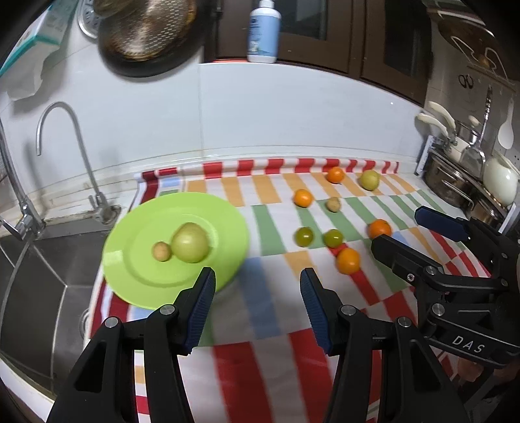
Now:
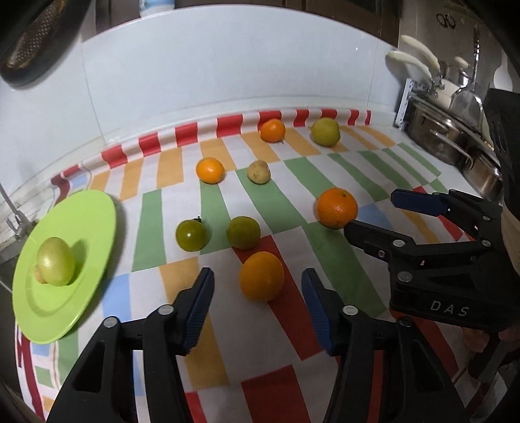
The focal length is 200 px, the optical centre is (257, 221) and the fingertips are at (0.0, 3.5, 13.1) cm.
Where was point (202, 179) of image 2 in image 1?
[297, 203]
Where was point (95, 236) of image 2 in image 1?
[226, 227]
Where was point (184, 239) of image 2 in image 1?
[301, 239]
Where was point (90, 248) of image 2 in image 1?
[220, 237]
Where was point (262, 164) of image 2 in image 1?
[337, 199]
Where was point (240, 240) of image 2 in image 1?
[335, 242]
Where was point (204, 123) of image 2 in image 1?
[289, 160]
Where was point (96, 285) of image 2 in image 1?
[243, 261]
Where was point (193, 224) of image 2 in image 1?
[309, 230]
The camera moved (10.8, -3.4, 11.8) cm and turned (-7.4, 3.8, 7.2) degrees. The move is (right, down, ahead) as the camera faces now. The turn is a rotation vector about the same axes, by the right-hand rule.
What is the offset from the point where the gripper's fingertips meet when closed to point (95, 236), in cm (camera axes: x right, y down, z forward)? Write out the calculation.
In image 1: (226, 227)
Lens distortion: too large to triangulate
Estimated depth ≈ 17.0 cm
Right of the camera ≈ -18.2 cm
Down from the camera ≈ 1.7 cm
Offset = (right, down, depth) − fingertips = (-18.2, 1.7, 17.0) − (0.0, 3.5, 13.1) = (-18.2, -1.8, 3.9) cm
Between the fingers? no
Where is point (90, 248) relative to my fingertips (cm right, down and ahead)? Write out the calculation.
In image 1: (220, 237)
Lens distortion: too large to triangulate
Estimated depth ≈ 16.2 cm
Right of the camera ≈ -18.5 cm
Down from the camera ≈ 3.0 cm
Offset = (right, down, depth) − fingertips = (-18.5, 3.0, 16.2) − (0.0, 3.5, 13.1) = (-18.5, -0.5, 3.1) cm
Between the fingers? no
